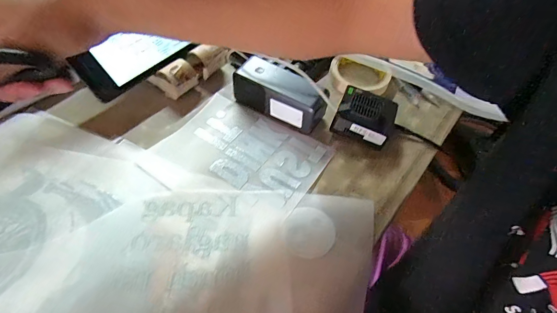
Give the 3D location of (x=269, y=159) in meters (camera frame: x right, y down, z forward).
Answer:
(-0.012, 0.004, 0.427)

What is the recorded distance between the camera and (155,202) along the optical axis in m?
0.372

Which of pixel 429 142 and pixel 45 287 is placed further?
pixel 429 142

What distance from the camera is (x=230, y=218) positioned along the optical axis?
14.53 inches

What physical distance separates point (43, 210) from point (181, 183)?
0.146m

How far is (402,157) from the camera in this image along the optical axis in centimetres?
44.0

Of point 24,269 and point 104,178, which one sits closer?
point 24,269

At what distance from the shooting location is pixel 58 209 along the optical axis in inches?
13.99

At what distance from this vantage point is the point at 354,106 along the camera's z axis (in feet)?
1.378

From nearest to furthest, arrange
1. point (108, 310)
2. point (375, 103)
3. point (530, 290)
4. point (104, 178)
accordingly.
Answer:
point (530, 290) → point (108, 310) → point (104, 178) → point (375, 103)

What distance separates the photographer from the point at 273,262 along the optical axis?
0.341 meters

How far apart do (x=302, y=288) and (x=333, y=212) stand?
0.304 feet

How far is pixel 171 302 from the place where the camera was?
31.1 centimetres

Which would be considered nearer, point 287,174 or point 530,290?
point 530,290

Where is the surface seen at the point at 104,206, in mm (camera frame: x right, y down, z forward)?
(-193, 56, 363)

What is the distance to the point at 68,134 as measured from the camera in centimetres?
40.4

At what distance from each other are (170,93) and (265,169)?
18.1 centimetres

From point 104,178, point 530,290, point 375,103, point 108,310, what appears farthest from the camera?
point 375,103

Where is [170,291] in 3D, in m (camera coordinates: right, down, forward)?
(-0.104, 0.131, 0.317)

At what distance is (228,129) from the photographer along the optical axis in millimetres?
451

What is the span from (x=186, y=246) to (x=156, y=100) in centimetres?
23.3

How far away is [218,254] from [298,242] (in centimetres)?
8.6

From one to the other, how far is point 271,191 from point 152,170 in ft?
0.476
